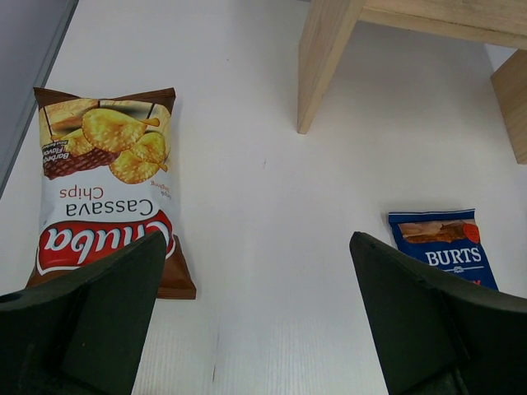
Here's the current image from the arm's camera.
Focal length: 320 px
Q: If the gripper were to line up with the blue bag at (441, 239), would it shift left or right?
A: right
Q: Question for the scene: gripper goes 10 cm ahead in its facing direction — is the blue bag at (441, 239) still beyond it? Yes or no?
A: yes
